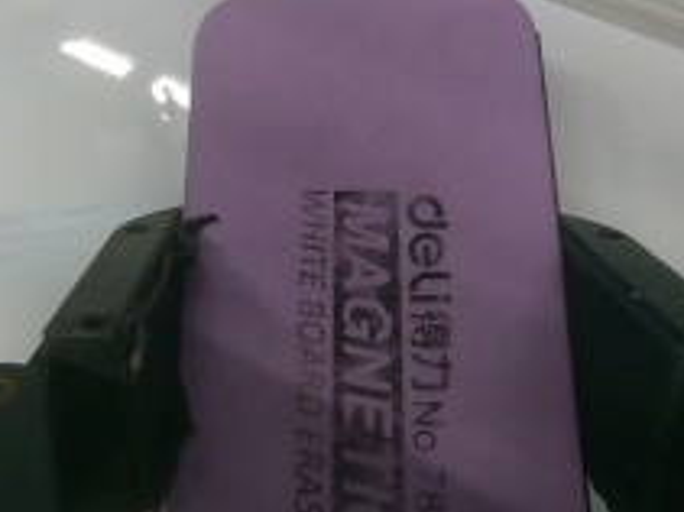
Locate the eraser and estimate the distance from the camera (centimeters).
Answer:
[387,244], 8.6 centimeters

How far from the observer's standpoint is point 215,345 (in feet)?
0.276

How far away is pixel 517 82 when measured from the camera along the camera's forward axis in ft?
0.292

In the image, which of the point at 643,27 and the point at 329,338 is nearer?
the point at 329,338

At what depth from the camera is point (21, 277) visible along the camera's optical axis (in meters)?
0.120

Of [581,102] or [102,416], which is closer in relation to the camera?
[102,416]

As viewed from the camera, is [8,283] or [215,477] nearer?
[215,477]

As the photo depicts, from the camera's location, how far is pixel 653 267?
0.081 metres

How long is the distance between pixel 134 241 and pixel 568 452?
5.6cm

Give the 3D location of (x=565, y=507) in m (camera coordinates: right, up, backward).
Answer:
(0.024, -0.027, -0.079)

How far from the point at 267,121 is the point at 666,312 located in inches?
1.98

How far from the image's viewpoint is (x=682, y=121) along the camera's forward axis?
13.1 centimetres

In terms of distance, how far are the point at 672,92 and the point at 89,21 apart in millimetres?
111

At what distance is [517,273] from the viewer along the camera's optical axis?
0.277 ft

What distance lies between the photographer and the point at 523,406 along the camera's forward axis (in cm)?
8.1

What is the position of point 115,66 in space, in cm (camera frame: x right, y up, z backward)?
(-4.4, 3.6, -13.1)

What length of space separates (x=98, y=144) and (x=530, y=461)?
0.300ft

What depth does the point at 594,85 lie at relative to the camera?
132 mm
